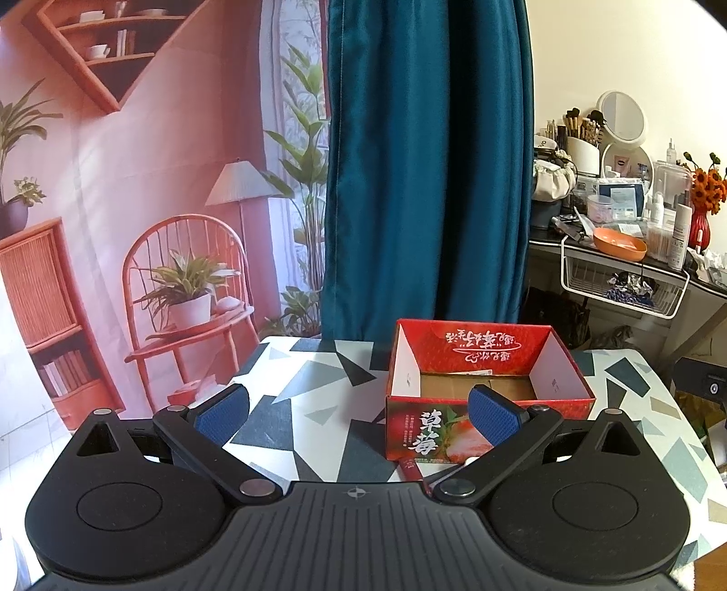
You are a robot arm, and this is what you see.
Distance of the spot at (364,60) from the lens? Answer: ~47.7 cm
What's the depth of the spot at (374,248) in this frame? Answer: ~67.7 cm
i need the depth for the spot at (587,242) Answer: ~68.0 cm
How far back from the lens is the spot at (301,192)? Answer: ~114.1 cm
